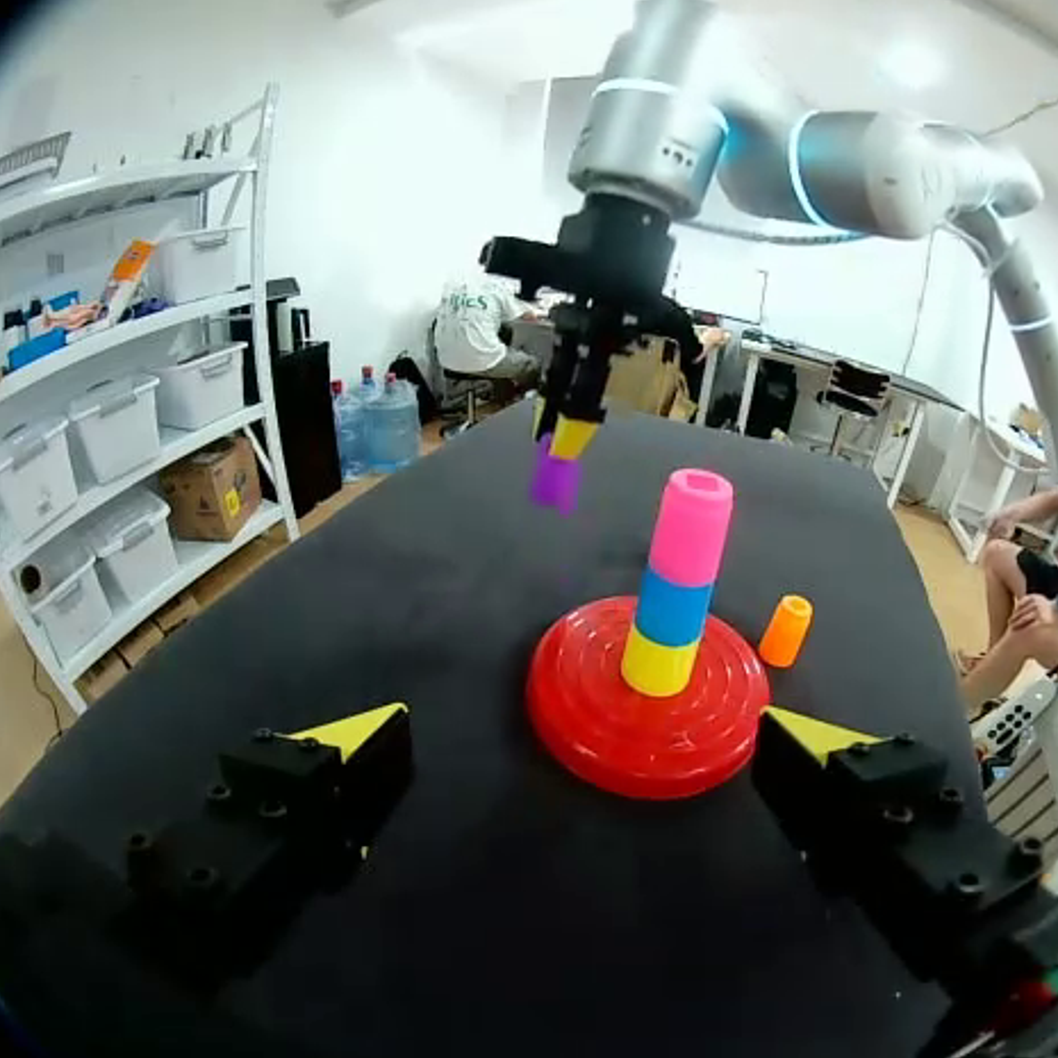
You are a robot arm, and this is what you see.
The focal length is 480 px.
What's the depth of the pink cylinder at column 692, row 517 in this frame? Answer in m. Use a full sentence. The distance from the camera to the pink cylinder at column 692, row 517 is 0.234 m.
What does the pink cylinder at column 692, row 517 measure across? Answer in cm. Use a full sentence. The pink cylinder at column 692, row 517 is roughly 3.5 cm across.
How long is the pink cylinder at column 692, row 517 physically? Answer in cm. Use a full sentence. The longest measurement of the pink cylinder at column 692, row 517 is around 6.1 cm.
